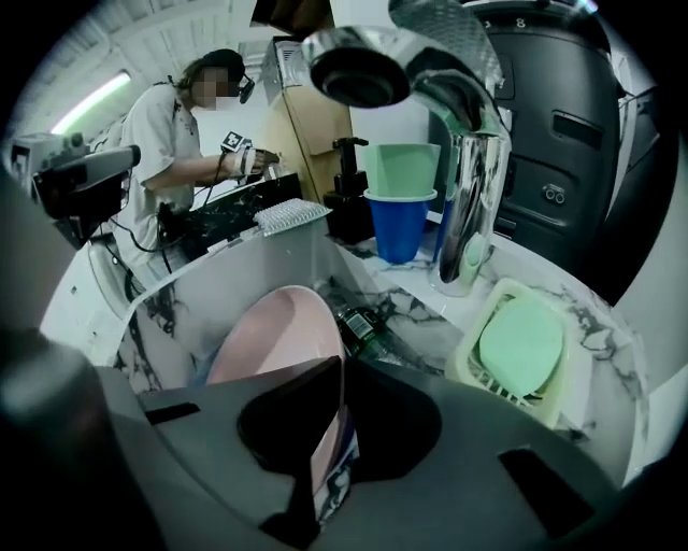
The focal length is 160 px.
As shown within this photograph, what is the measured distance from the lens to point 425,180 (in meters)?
0.118

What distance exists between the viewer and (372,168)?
12.9 cm

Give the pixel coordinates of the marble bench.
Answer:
[613, 333]

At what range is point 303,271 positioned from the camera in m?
0.285

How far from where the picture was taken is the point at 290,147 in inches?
20.38

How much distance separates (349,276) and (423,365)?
0.160 m

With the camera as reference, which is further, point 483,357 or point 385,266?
point 385,266

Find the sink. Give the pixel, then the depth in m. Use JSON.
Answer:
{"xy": [270, 258], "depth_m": 0.237}

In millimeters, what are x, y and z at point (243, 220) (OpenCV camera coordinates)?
(-384, -214, 548)

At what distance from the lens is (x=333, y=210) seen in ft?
0.735

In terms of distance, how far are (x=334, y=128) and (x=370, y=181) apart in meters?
0.540

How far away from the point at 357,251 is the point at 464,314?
147mm

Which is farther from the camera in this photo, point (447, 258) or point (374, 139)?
point (374, 139)

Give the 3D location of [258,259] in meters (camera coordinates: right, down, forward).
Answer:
(-0.128, -0.024, 0.227)

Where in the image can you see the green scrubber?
(520,342)

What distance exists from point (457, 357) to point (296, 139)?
2.270 feet

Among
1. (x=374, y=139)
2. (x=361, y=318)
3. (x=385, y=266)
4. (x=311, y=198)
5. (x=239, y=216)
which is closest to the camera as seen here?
(x=385, y=266)

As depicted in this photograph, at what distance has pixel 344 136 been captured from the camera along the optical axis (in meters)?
0.490

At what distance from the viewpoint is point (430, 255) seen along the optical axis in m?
0.183

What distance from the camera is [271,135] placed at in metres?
0.584

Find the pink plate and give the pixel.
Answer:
(274,333)

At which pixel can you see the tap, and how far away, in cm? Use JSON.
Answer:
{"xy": [472, 183], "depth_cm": 8.4}
